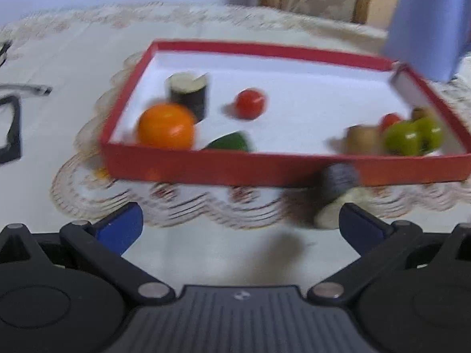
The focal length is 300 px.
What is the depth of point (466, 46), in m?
0.38
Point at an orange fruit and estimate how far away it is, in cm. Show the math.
Location: (166, 126)
Edge pixels: (137, 123), (194, 127)
Size in pixels = √((194 - 137)² + (127 - 123)²) = 57 px
Physical size ≈ 3.9 cm
Depth = focal length · physical size / size in pixels = 300 · 3.9 / 57 = 20.5 cm
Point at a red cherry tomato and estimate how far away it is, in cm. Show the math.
Location: (250, 100)
Edge pixels: (234, 103), (265, 103)
Size in pixels = 265 - 234 = 31 px
Physical size ≈ 2.6 cm
Depth = focal length · physical size / size in pixels = 300 · 2.6 / 31 = 25.2 cm
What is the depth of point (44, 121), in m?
0.23
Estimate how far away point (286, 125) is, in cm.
25.8
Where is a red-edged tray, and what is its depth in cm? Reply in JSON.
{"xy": [319, 92], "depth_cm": 31.4}
